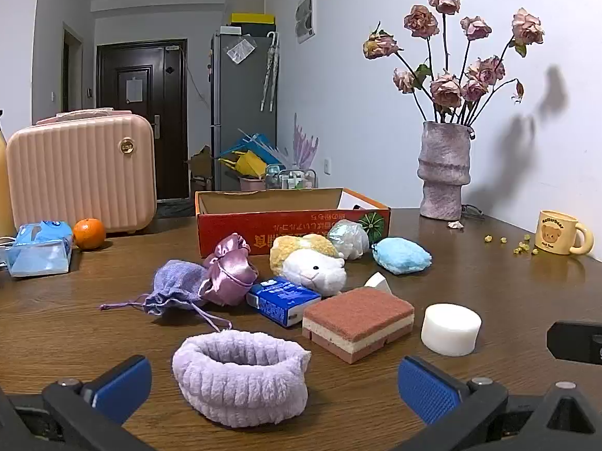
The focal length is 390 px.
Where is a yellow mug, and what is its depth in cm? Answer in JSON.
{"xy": [558, 229], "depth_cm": 63.6}
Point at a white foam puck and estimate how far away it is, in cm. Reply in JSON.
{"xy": [449, 328], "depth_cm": 33.8}
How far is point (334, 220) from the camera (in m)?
0.62
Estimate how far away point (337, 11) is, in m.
1.78
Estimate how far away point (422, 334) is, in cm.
36.9
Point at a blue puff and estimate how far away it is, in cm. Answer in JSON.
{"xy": [400, 255], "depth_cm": 53.6}
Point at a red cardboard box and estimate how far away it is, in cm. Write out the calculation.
Position in the image: (259, 215)
Opposite edges: (197, 224), (389, 218)
Span in pixels = √((389 - 197)² + (224 - 218)²) = 192 px
Physical span ≈ 32.0 cm
Depth = focal length × physical span / span in pixels = 390 × 32.0 / 192 = 65.0 cm
